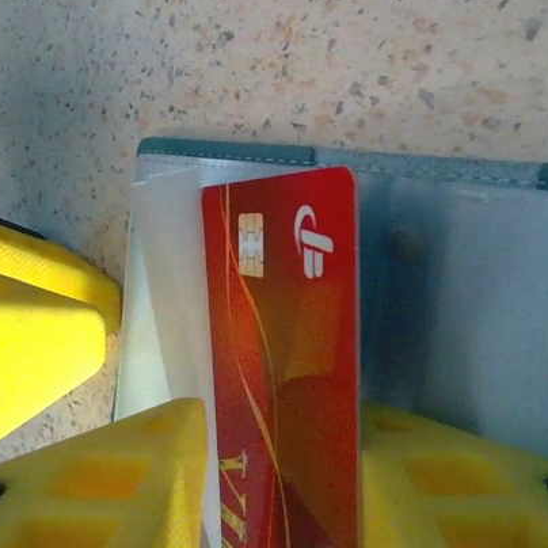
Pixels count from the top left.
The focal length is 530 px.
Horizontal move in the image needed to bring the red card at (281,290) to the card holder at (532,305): right.
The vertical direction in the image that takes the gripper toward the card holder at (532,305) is up.
